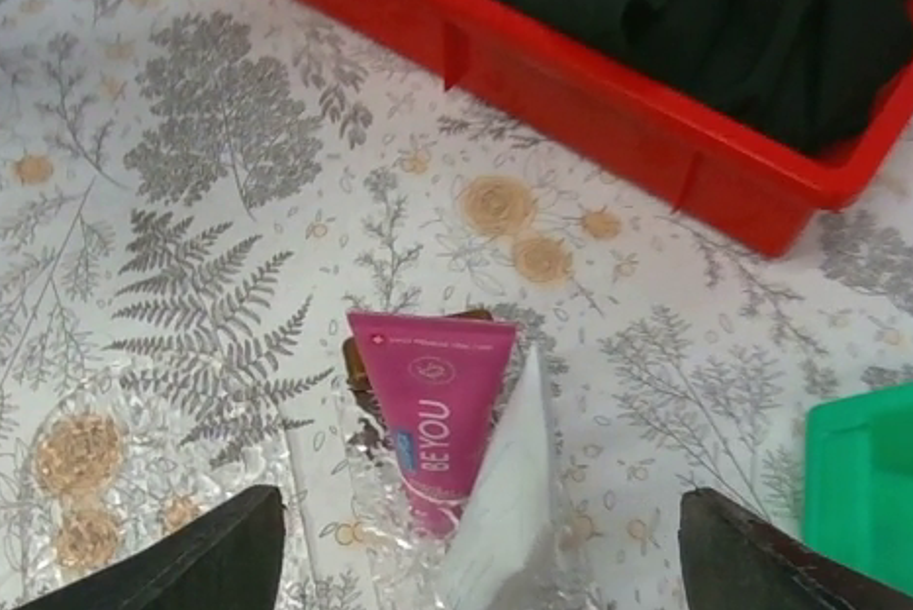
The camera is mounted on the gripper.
- the magenta at pixel (432, 355) forward separation from the gripper tips along the gripper's axis: 83 millimeters
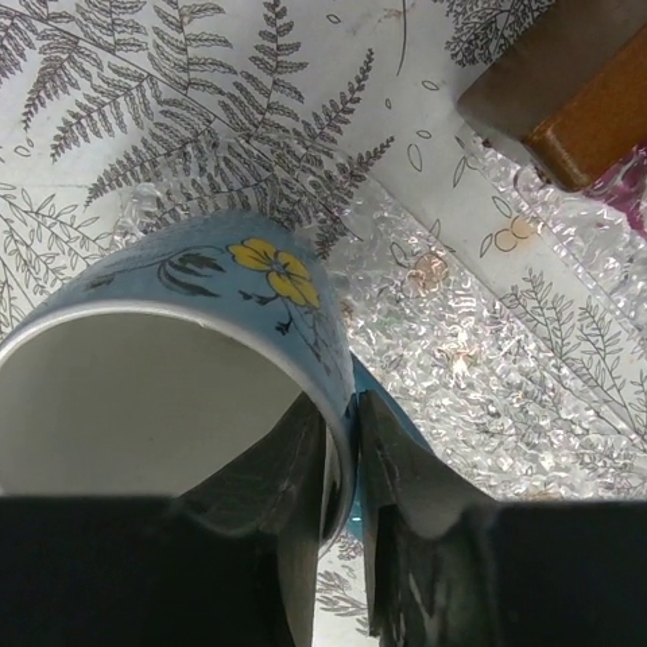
- the blue mug at pixel (154, 367) forward separation from the gripper tips along the gripper's axis: 18 millimeters
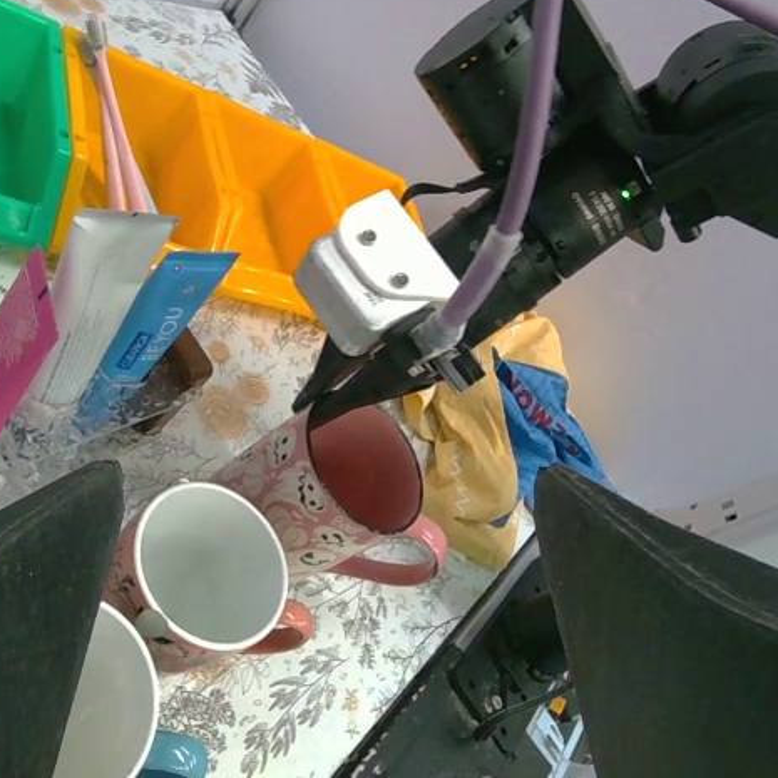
- the dark pink flowered mug at pixel (333, 511) forward separation from the gripper tips along the gripper's axis: 103 millimeters
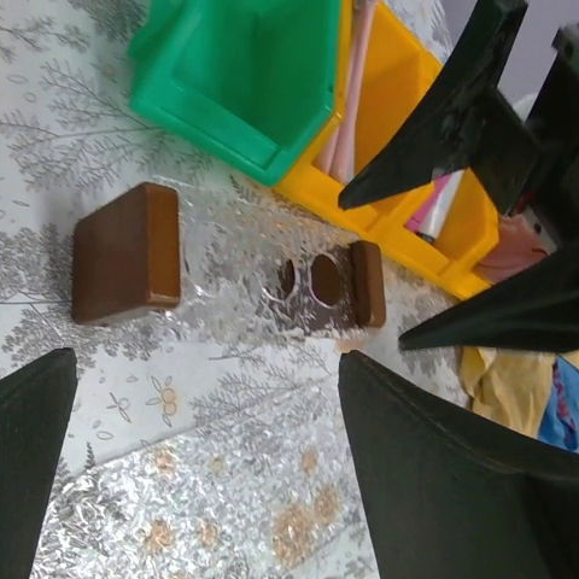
- the yellow bin at pixel (403, 66) forward separation from the gripper tips along the gripper's axis: 370 millimeters
